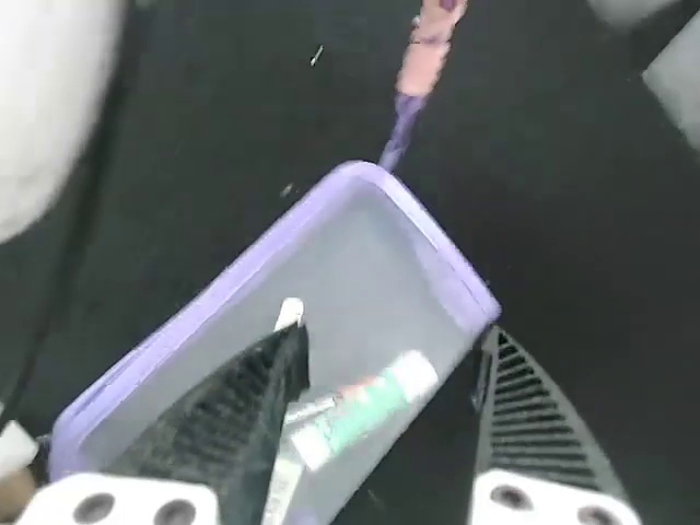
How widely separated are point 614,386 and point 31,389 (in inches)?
13.81

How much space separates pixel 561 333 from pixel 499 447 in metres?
0.27

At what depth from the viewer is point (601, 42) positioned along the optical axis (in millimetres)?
428

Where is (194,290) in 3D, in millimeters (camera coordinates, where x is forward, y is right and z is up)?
(300, -91, -21)

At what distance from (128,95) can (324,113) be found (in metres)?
0.13

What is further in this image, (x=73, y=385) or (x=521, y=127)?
(x=521, y=127)

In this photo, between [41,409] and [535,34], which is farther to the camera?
[535,34]

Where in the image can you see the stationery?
(371, 406)

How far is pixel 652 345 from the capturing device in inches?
13.32

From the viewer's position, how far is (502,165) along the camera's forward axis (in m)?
0.37

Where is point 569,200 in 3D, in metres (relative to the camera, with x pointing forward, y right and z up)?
(0.367, 0.167, 0.041)

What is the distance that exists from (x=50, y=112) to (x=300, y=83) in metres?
0.17

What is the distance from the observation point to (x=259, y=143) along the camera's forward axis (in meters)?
0.34

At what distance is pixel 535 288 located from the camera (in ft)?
1.11

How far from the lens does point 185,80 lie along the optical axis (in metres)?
0.35

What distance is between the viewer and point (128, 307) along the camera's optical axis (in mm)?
290

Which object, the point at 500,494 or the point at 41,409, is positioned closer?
the point at 500,494

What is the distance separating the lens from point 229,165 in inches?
13.05
